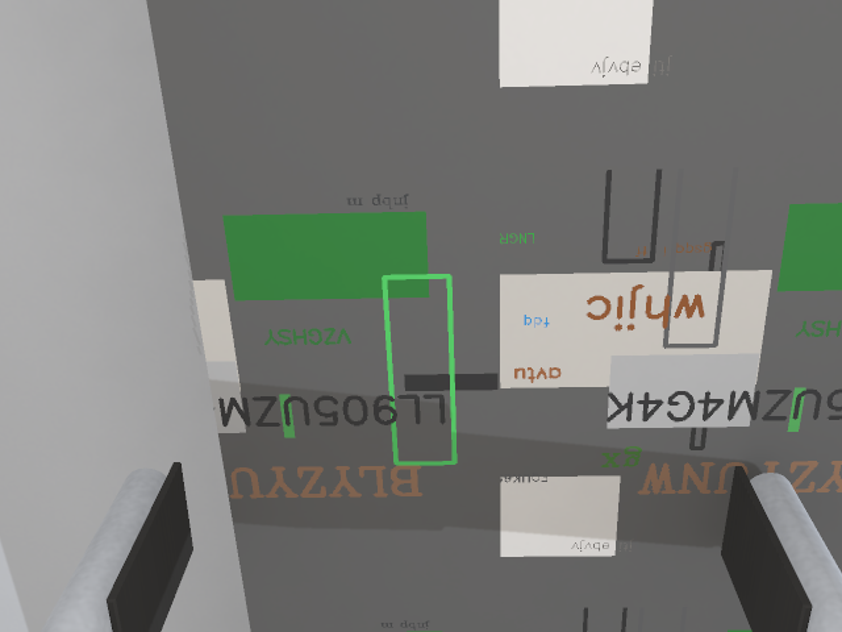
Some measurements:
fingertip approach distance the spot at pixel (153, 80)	3.2 centimetres
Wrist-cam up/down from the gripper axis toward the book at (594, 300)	Up
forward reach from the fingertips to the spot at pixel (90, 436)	3.4 centimetres
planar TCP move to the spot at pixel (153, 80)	Left: 3.9 centimetres, then up: 4.3 centimetres
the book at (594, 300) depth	9.5 centimetres
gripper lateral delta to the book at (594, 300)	Right: 1.4 centimetres
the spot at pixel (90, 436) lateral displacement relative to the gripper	Left: 5.7 centimetres
